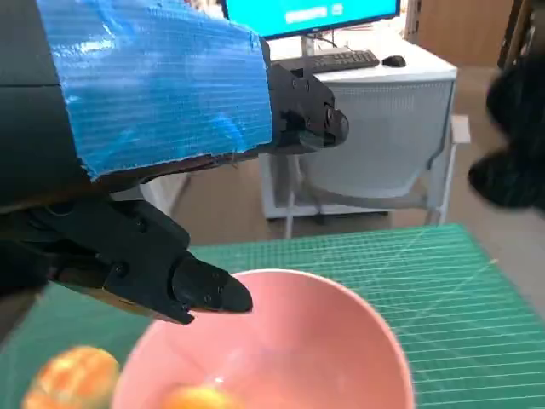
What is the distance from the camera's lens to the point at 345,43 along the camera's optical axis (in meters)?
1.302

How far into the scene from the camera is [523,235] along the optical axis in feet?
4.635

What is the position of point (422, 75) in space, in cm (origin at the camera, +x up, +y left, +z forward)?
(34.4, -39.7, 86.9)

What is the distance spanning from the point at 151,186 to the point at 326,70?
1023 mm

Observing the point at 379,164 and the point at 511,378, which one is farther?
the point at 379,164

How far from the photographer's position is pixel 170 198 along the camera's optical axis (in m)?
1.853

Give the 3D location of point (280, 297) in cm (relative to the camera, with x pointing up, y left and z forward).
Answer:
(-8.5, -0.9, 31.3)

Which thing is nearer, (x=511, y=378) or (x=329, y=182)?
(x=511, y=378)

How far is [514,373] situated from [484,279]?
0.120 metres

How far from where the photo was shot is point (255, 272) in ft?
1.030

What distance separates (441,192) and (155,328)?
0.994 meters

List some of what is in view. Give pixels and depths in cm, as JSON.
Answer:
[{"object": "pink bowl", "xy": [280, 341], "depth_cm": 31.8}]

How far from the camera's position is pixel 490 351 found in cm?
32.0

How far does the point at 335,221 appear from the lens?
1.591 meters

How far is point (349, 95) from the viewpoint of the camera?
908mm

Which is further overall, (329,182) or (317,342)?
(329,182)

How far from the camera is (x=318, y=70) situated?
1.027 meters

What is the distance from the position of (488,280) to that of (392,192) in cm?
69.2
